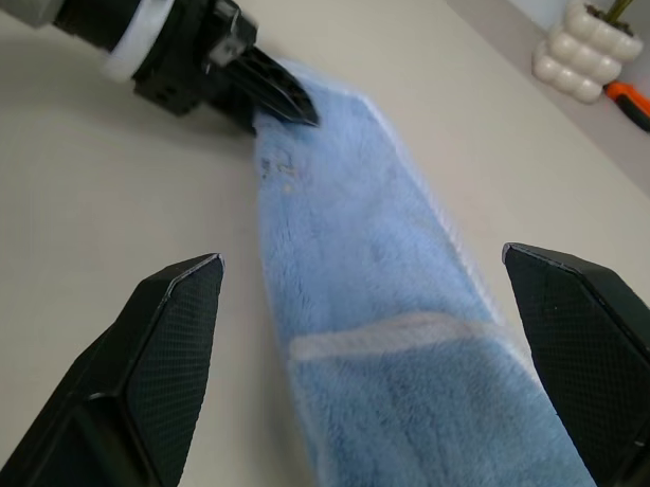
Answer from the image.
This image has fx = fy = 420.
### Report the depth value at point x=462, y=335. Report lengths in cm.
Around 18.6 centimetres.

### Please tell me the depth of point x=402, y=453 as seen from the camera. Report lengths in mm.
Around 145 millimetres.

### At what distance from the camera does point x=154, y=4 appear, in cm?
Around 17.7 centimetres.

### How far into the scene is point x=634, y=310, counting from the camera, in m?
Around 0.066 metres.

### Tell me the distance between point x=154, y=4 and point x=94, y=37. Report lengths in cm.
Around 3.2 centimetres.

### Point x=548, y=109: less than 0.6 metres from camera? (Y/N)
Y.

